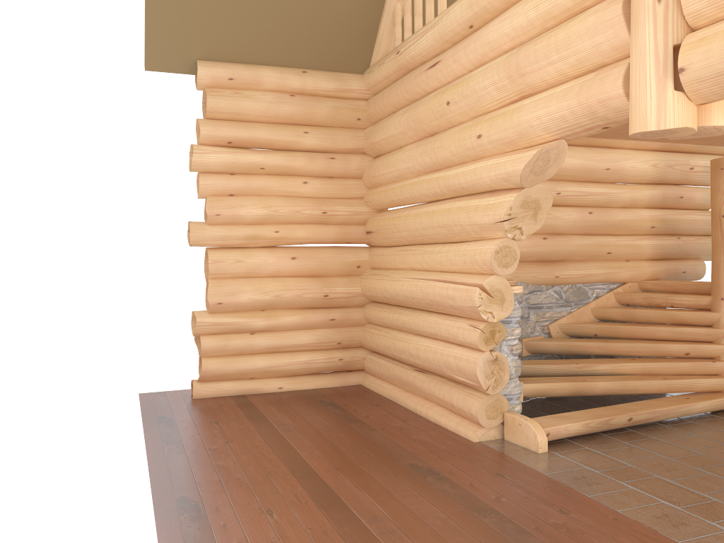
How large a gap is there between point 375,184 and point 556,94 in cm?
390

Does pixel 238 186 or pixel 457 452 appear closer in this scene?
pixel 457 452

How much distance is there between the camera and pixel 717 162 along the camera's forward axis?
7.27 meters

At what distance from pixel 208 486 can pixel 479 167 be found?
3.74 m

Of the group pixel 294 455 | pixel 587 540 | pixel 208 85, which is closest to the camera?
pixel 587 540

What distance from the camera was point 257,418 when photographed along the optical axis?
7.14 metres

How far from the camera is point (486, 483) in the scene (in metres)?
5.01

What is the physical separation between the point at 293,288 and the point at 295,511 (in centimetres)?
429

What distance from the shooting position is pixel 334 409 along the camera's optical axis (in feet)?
24.6

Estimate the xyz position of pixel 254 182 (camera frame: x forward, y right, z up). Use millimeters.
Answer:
(8326, -1432, 1188)

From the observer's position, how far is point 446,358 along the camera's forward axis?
660 cm

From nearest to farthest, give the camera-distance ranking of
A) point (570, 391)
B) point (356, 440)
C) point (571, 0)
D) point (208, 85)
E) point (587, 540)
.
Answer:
point (587, 540) < point (571, 0) < point (356, 440) < point (570, 391) < point (208, 85)

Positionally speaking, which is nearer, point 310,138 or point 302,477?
point 302,477

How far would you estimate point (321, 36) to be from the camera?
328 inches

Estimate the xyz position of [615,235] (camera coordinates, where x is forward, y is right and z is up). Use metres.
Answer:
(8.29, 3.35, 0.47)

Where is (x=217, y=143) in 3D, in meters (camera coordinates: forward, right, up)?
(8.16, -1.88, 1.66)

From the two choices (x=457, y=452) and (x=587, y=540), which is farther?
(x=457, y=452)

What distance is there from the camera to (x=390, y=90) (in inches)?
316

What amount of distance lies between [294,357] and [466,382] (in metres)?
3.02

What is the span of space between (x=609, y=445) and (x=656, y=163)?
416 centimetres

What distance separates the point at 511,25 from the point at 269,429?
4628 mm

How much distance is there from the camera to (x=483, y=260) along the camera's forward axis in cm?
609

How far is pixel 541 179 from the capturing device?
5.54 m
